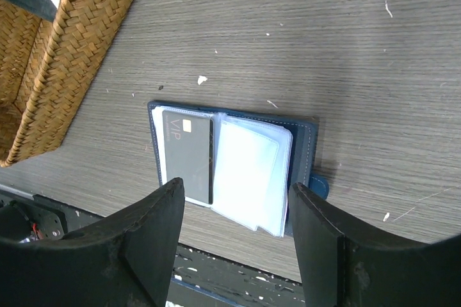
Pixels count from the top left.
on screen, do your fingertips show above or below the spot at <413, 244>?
Above.
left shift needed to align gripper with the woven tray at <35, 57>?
Yes.
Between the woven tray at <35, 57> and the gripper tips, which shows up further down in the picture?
The gripper tips.
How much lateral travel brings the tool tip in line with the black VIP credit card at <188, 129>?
Left 4.4cm.
